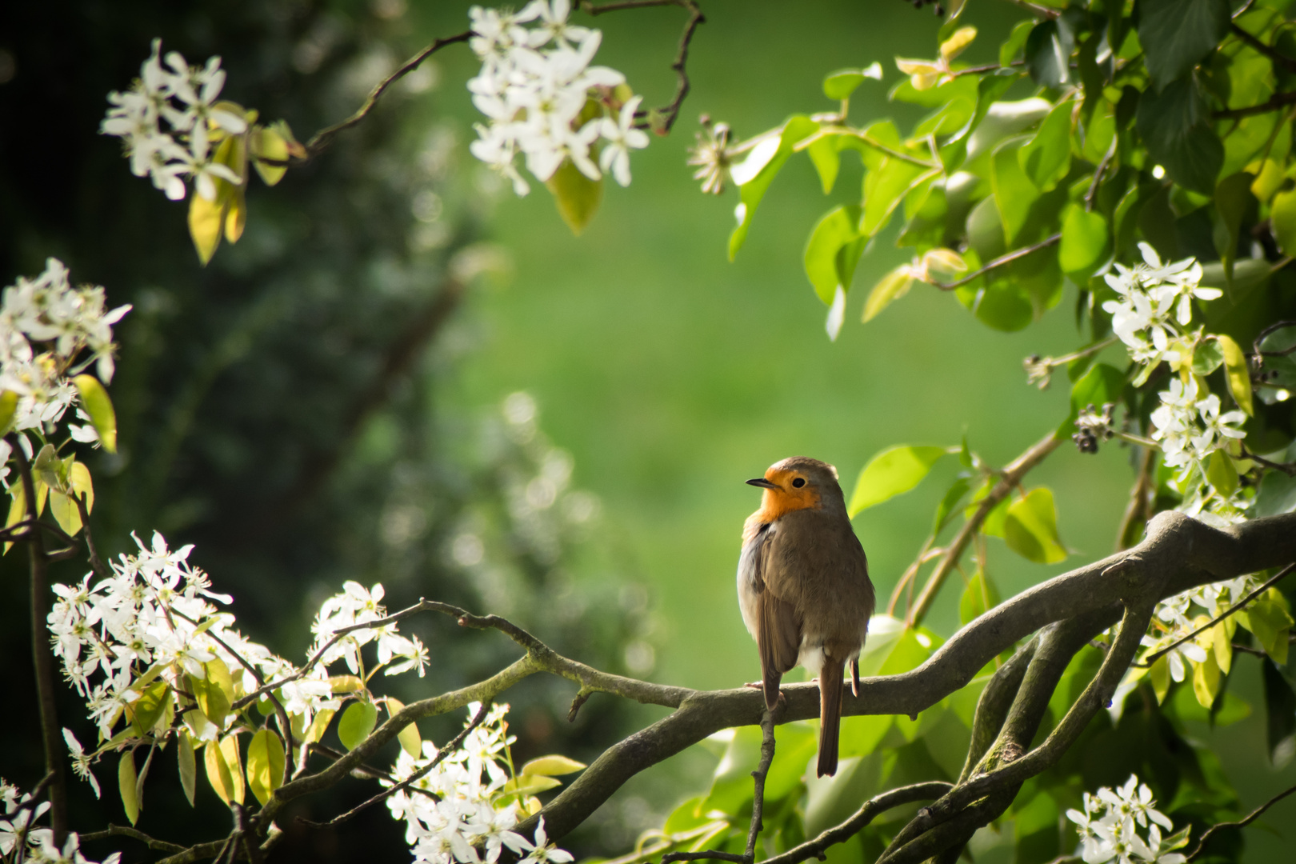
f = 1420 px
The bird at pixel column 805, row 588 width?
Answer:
2.6 inches
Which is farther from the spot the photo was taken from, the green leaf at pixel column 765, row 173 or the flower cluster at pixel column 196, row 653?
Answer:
the green leaf
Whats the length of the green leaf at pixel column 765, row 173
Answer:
2.8 inches
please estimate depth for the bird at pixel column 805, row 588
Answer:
26.6 inches
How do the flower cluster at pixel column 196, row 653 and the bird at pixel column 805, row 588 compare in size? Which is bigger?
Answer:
the bird
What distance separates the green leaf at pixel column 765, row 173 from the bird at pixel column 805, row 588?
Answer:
7.7 inches
